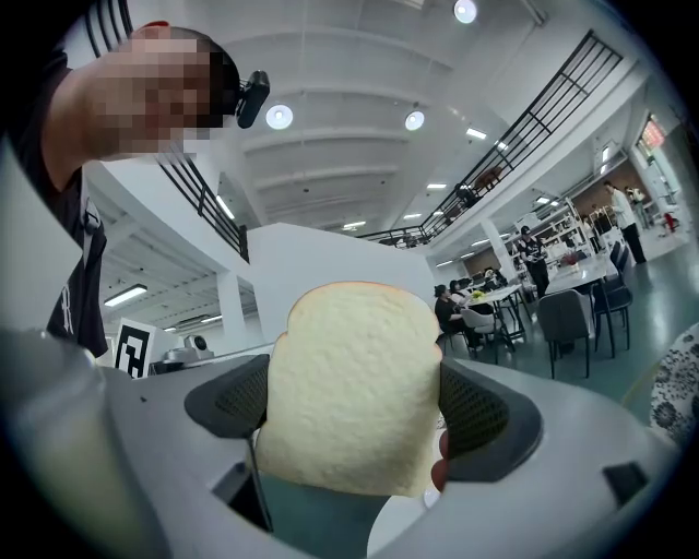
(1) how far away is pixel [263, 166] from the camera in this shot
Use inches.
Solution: 166.7
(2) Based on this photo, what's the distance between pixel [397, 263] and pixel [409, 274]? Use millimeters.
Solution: 380
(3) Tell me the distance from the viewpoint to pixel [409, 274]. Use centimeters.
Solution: 366.7
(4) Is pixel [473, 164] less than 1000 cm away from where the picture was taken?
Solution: yep
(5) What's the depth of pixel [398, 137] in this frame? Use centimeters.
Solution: 456.9
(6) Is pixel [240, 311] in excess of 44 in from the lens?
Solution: yep
